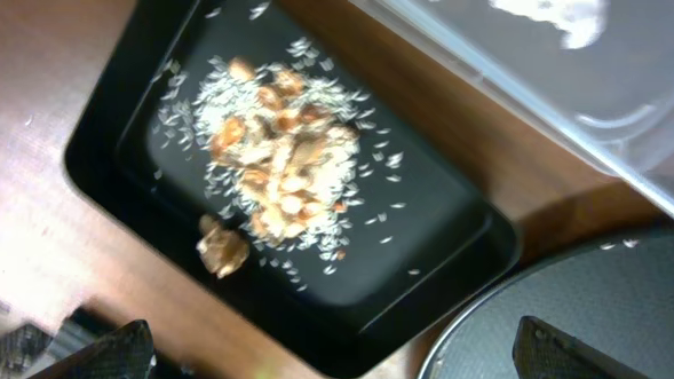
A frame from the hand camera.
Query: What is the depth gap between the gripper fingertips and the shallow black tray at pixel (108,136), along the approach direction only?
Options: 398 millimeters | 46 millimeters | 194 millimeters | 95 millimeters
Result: 194 millimeters
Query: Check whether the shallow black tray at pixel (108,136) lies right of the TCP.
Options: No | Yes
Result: No
